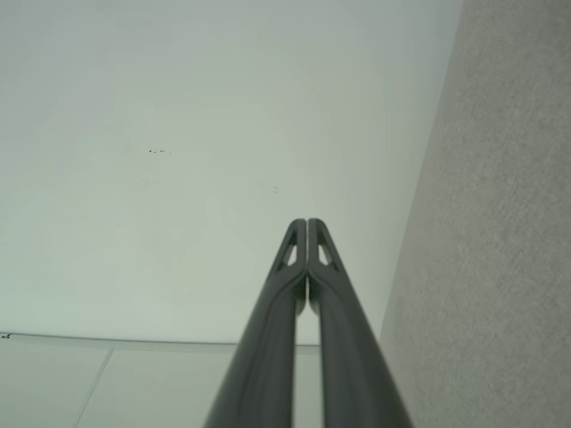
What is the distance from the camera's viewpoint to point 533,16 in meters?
0.157

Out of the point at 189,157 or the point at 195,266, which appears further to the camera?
the point at 195,266

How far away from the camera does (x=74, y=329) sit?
746 millimetres

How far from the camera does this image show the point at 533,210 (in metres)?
0.162

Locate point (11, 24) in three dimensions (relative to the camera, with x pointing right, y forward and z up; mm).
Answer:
(-404, 419, 279)

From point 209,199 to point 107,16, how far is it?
30.2cm

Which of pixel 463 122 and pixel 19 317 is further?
pixel 19 317

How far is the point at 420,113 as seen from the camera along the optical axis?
17.91 inches

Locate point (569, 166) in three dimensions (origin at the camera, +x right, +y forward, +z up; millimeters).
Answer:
(148, 137, 25)

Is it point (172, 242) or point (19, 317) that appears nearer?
point (172, 242)

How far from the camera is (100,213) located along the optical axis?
570 millimetres

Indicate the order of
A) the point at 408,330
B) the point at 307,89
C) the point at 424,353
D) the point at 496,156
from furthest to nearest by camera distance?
the point at 307,89, the point at 408,330, the point at 424,353, the point at 496,156

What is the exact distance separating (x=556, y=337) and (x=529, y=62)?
162mm

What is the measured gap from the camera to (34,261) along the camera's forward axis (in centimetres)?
64.1

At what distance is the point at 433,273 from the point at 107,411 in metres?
0.740

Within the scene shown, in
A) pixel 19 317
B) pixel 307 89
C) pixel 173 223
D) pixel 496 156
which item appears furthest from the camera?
pixel 19 317

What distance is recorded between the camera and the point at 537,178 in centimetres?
15.9

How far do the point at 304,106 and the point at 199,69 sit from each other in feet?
0.531

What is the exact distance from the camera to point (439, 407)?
0.284m

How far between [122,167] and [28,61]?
8.00 inches

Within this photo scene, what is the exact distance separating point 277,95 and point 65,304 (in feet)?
2.270

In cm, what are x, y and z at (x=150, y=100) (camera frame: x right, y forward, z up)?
(-20.5, 44.9, 17.4)

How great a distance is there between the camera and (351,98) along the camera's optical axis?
444 millimetres
